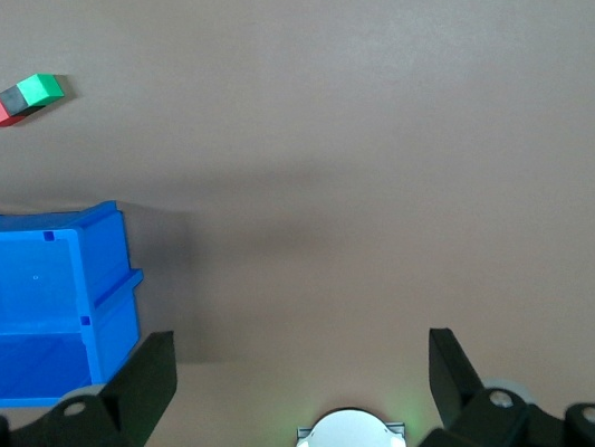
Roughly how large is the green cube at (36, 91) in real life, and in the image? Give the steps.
True size ~ 4.5 cm
Edges: (26, 97), (56, 81)
Apparent size = sqrt((56 - 26)**2 + (97 - 81)**2) = 34 px
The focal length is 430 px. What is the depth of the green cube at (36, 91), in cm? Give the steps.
Depth = focal length * true size / apparent size = 430 * 4.5 / 34 = 56.9 cm
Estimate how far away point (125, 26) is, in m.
0.625
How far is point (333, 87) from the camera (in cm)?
63.2
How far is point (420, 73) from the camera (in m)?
0.624
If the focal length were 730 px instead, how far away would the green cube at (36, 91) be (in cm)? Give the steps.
Depth = focal length * true size / apparent size = 730 * 4.5 / 34 = 96.6 cm
